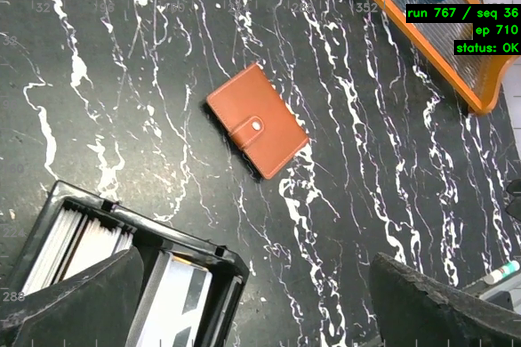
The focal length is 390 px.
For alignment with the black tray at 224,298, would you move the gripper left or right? left
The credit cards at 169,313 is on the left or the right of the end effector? left
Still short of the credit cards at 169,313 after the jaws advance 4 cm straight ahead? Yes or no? yes
